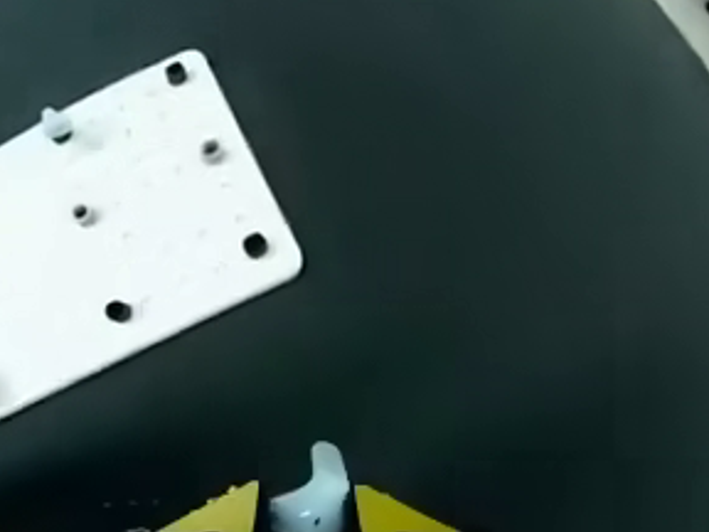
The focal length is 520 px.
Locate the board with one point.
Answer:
[99,237]

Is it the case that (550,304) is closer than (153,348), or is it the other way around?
(153,348)

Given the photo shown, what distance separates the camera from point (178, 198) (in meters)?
0.271

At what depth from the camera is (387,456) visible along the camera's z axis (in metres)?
0.257

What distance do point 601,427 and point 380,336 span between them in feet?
0.476

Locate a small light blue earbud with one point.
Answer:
(311,488)

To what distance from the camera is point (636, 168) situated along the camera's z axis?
0.313 m

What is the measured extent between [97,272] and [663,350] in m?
0.342

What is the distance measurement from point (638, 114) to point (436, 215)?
182 mm

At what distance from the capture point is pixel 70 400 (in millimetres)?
247

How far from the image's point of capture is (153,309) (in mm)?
256

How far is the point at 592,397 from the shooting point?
275 millimetres

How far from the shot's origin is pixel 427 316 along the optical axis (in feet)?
0.906

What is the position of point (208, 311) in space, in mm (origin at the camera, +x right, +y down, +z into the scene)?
(-75, 23, 259)

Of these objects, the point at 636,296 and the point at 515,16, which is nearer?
the point at 636,296

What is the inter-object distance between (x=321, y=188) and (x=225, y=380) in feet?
0.383

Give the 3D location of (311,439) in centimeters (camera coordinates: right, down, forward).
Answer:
(-2.1, 8.9, 25.5)

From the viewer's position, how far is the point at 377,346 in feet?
0.885

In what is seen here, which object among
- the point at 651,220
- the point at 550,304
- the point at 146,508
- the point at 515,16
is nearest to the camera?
the point at 146,508
